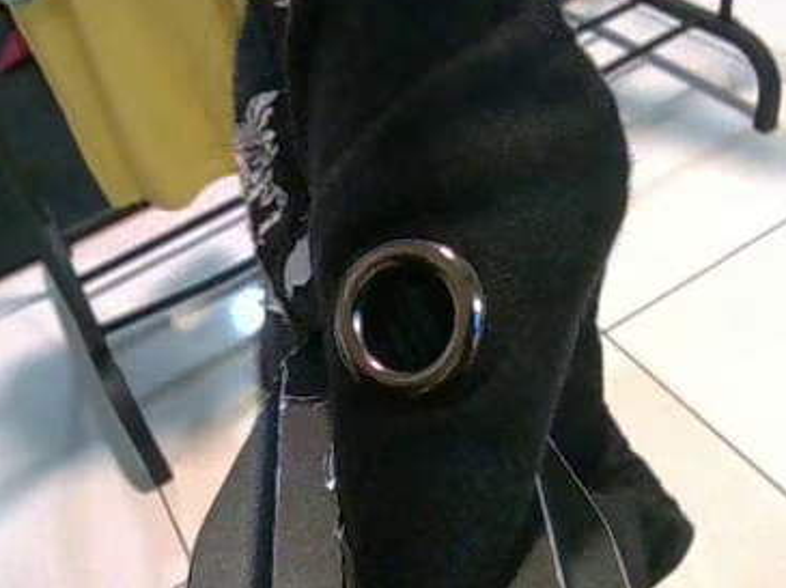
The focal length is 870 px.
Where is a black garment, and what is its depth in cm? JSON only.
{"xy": [425, 102], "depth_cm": 6.6}
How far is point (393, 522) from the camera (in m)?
0.065
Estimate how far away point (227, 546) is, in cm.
7.1
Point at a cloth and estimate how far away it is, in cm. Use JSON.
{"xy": [132, 26], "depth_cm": 80.1}
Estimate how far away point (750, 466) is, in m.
0.813
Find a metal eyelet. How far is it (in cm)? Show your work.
Pixel: (405, 266)
Opposite edges: (386, 385), (434, 242)
Size in the image = √((434 - 386)² + (385 - 242)²) = 151 px
Physical size ≈ 1.1 cm
Distance from the camera = focal length × physical size / size in the image = 870 × 1.1 / 151 = 6.3 cm
